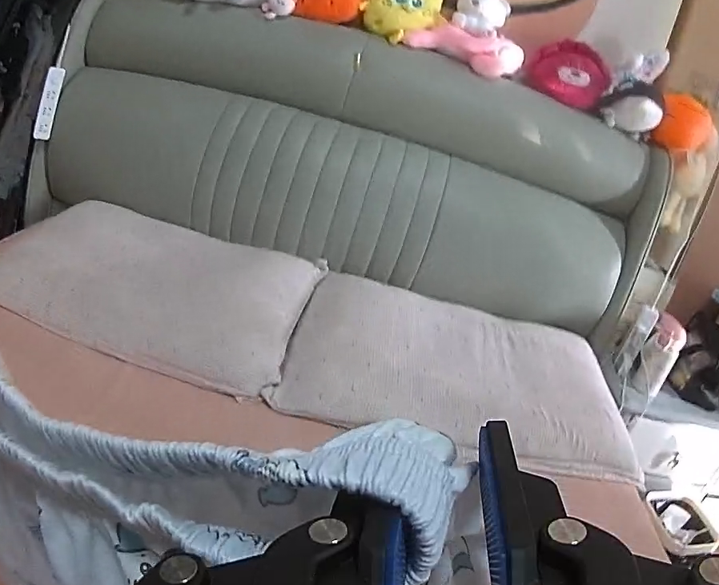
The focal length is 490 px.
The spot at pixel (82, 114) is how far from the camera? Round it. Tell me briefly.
Approximately 101 centimetres.

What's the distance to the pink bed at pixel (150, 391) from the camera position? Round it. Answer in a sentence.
That's 74 centimetres.

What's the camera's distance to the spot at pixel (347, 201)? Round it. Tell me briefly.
108 centimetres or so.

